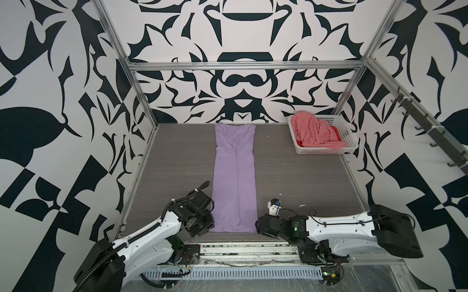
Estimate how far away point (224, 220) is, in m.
0.838
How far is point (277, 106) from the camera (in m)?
1.184
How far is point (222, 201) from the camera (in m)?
0.890
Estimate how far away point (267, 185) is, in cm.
94.6
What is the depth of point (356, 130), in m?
1.023
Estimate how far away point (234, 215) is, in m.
0.849
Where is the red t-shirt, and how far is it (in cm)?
(338, 136), 109.3 cm
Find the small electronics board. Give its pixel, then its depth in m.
(329, 274), 0.719 m
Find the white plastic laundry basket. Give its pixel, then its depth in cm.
(346, 135), 107.7 cm
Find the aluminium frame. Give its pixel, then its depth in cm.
(360, 64), 94.6 cm
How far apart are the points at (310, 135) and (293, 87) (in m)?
0.301
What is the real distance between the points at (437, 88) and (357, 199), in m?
0.554
